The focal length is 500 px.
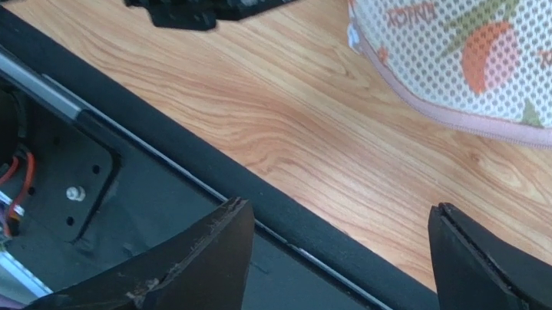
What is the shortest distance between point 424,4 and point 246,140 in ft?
0.495

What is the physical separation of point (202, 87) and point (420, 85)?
16.4cm

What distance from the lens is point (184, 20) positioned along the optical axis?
0.530 feet

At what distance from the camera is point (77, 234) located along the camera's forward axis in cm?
34.9

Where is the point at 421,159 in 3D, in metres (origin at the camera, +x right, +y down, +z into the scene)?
(0.082, 0.002, 0.268)

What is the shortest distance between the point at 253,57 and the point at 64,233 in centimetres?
17.6

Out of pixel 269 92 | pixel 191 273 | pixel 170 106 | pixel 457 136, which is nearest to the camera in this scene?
pixel 191 273

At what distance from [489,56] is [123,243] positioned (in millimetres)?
257

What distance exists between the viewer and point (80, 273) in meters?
0.351

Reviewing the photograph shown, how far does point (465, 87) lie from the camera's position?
199 millimetres

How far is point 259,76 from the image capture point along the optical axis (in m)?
0.313

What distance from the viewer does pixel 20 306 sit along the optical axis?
1.153 feet

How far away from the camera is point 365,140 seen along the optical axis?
0.926 feet

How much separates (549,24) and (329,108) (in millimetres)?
135

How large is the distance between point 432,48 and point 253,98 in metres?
0.139

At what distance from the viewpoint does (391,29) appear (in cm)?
20.1

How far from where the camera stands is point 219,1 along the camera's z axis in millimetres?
141

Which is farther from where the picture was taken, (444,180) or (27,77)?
(27,77)

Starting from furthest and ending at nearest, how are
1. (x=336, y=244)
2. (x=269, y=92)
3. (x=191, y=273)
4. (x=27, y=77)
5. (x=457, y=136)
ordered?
(x=27, y=77) > (x=269, y=92) > (x=336, y=244) > (x=457, y=136) > (x=191, y=273)

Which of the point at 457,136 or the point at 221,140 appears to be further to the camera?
the point at 221,140

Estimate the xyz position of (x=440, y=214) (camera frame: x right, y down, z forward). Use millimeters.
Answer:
(44, 16, 127)

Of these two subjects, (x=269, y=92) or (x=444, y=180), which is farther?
(x=269, y=92)

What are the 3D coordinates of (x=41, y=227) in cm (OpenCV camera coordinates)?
(-16.2, 5.1, 36.9)
